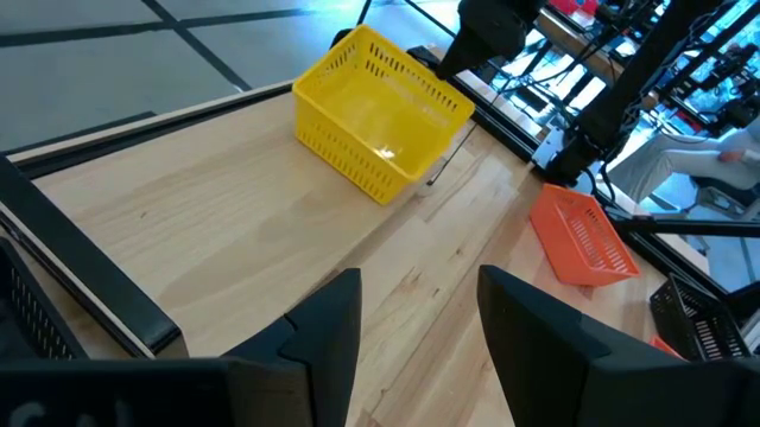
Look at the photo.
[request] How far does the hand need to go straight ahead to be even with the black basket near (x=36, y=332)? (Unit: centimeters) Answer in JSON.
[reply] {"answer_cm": 10}
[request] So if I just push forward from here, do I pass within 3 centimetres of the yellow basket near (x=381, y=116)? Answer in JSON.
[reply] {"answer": true}
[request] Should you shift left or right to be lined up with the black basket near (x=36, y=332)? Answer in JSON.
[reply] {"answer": "left"}
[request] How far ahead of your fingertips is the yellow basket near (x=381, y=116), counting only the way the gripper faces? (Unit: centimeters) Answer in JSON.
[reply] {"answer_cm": 42}
